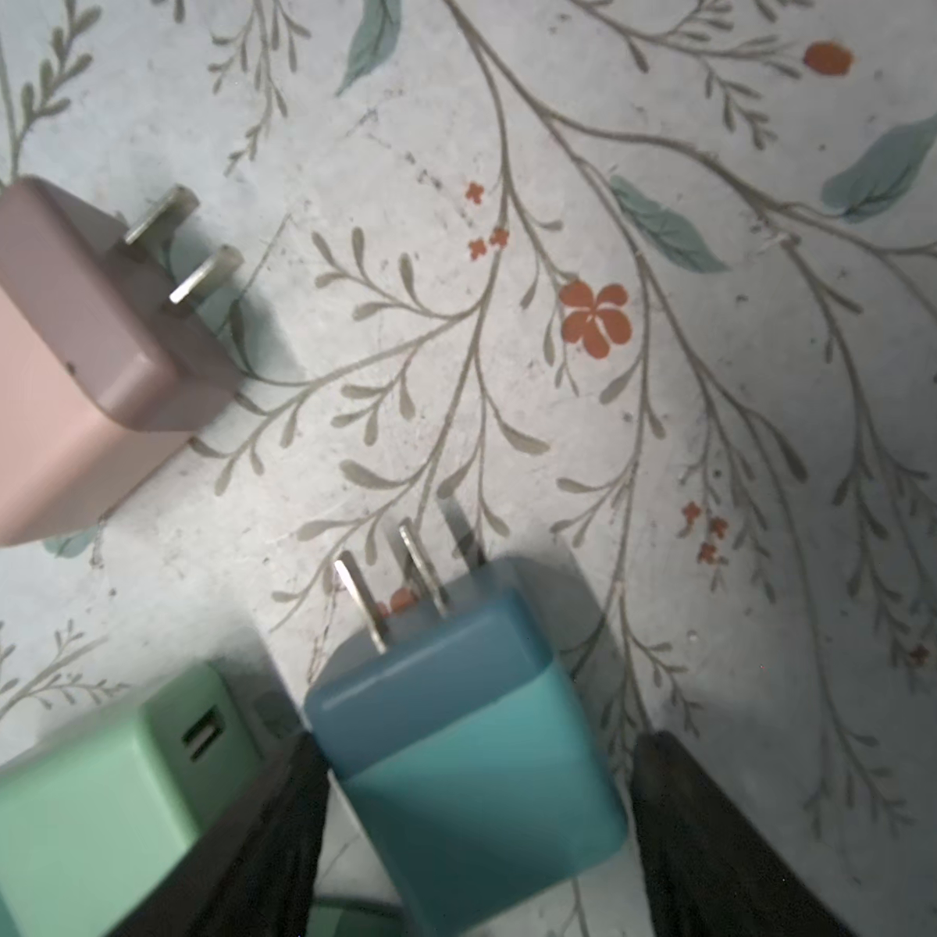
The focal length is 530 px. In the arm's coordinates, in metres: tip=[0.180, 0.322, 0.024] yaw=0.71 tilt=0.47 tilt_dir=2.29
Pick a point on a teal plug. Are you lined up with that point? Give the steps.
Teal plug: pixel (454, 733)
Going straight down, the gripper lands at: (492, 760)
Offset right in the picture ≈ -0.006 m
Offset up in the picture ≈ 0.011 m
Picture right, in the arm's axes = (cos(yaw), sin(yaw)) = (cos(0.71), sin(0.71)) = (0.758, 0.652)
Picture up, in the arm's axes = (-sin(yaw), cos(yaw)) = (-0.652, 0.758)
Move = offset right * picture right + offset up * picture up = -0.006 * (0.758, 0.652) + 0.011 * (-0.652, 0.758) = (-0.012, 0.004) m
Target = tip + move = (0.180, 0.322) + (-0.012, 0.004) = (0.168, 0.326) m
Distance to move = sqrt((-0.012)^2 + 0.004^2) = 0.013 m
Lined up (within 0.02 m)? 0.013 < 0.02, so yes
